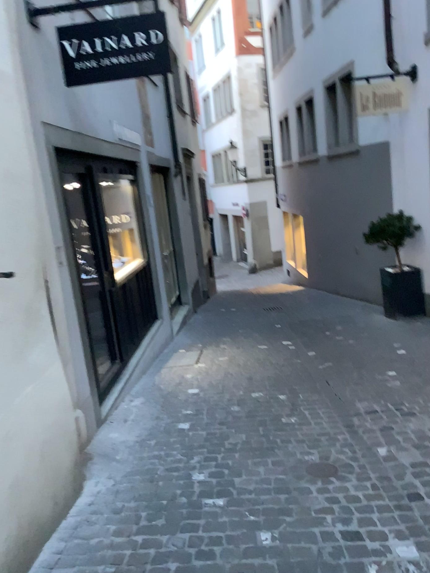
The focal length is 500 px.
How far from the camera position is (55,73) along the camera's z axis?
139 inches

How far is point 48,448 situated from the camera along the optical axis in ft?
7.72

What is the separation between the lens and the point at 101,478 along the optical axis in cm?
292

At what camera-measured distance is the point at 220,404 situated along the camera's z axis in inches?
161

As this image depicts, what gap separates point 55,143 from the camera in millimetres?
3594

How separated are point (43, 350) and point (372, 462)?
1.93 m

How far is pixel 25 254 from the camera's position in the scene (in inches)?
90.1

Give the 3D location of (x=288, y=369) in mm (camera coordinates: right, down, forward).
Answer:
(732, 824, 4963)

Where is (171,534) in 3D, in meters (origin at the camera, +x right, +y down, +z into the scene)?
(-0.20, 1.13, 2.28)

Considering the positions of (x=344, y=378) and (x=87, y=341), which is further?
(x=344, y=378)

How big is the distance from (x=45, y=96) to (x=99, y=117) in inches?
52.6

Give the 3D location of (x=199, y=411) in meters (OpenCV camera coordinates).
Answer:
(-0.12, 0.99, 3.97)

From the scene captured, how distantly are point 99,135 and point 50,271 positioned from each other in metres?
2.08

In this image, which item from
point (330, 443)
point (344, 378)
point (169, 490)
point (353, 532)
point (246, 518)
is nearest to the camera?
point (353, 532)

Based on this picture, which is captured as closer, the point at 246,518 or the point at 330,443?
the point at 246,518

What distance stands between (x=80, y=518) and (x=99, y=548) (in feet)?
1.01

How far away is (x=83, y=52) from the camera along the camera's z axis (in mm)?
3331

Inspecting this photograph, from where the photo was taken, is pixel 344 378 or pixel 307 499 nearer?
pixel 307 499

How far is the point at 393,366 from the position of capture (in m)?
4.69

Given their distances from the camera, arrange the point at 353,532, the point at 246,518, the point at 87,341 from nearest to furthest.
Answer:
the point at 353,532 → the point at 246,518 → the point at 87,341

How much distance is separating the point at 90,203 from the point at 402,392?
3.08m

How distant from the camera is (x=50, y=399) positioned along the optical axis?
2416 mm

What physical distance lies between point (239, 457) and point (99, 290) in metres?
2.14
